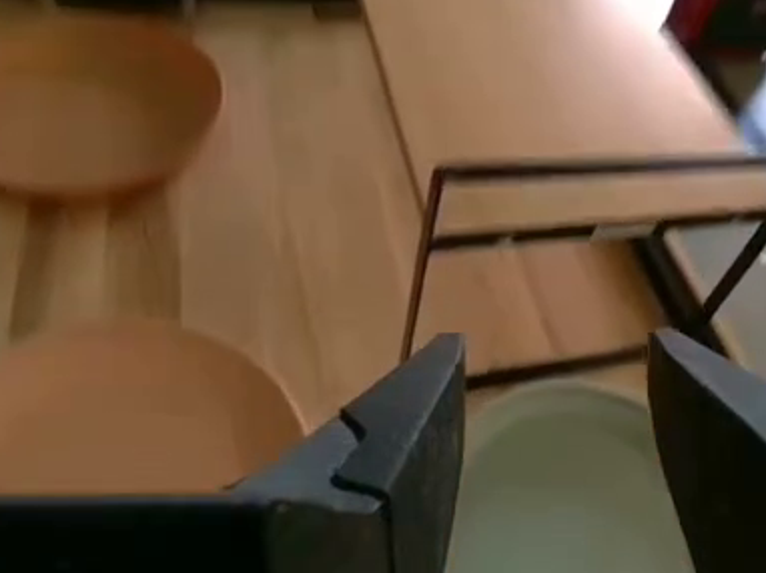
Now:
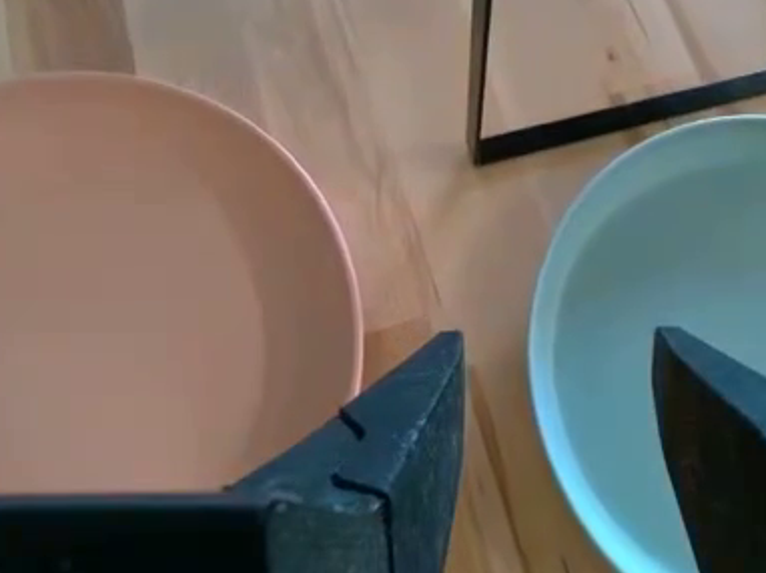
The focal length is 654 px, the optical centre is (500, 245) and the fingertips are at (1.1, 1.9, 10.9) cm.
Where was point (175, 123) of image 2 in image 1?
[205, 358]
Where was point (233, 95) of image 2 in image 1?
[244, 342]
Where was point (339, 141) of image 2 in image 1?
[310, 377]
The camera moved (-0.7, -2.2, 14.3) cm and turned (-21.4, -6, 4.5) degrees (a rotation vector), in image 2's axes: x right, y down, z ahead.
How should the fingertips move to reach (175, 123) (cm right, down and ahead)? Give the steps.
Match in image 1: (205, 358)
Lens distortion: small
Without the rotation = (205, 358) rotated by (21.4, 6, -4.5) degrees = (284, 131)
Shift in x = 284 - 175 = 109 px
Pixels from centre = 284 - 500 = -216 px
Depth = (focal length * move right - pixels from centre * move ahead) / shift = (654 * (-0.7) - (-216) * 14.3) / 109 = (-457.8 - (-3088.8)) / 109 = 2631 / 109 = 24.1 cm
Right of the camera ~ -12.1 cm
Down from the camera ~ -4.6 cm
From the fingertips = (right, down, depth) - fingertips = (-12.1, -4.6, 24.1) - (1.1, 1.9, 10.9) = (-13.2, -6.5, 13.2) cm
Between the fingers? no
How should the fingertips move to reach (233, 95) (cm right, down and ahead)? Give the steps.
Match in image 1: (244, 342)
Lens distortion: small
Without the rotation = (244, 342) rotated by (21.4, 6, -4.5) degrees = (317, 112)
Shift in x = 317 - 233 = 84 px
Pixels from centre = 317 - 500 = -183 px
Depth = (focal length * move right - pixels from centre * move ahead) / shift = (654 * (-0.7) - (-183) * 14.3) / 84 = (-457.8 - (-2616.9)) / 84 = 2159.1 / 84 = 25.7 cm
Right of the camera ~ -10.6 cm
Down from the camera ~ -6.0 cm
From the fingertips = (right, down, depth) - fingertips = (-10.6, -6.0, 25.7) - (1.1, 1.9, 10.9) = (-11.7, -7.9, 14.8) cm
Between the fingers? no
